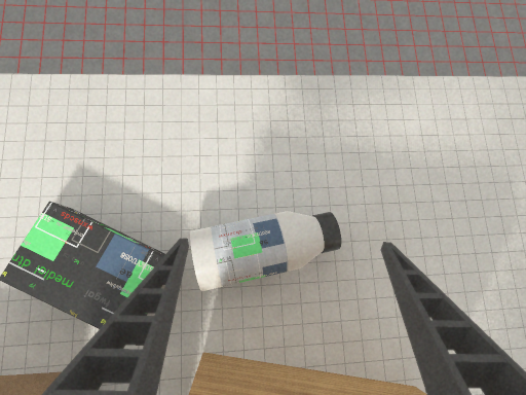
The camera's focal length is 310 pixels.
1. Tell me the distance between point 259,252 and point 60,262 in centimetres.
roughly 13 centimeters
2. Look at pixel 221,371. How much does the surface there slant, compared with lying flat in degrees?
roughly 90°
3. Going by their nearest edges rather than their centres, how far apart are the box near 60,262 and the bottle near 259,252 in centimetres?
roughly 2 centimeters
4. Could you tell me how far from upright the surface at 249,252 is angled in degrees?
roughly 83°
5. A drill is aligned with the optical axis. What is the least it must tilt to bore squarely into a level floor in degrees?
roughly 13°
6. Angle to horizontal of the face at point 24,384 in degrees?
roughly 90°
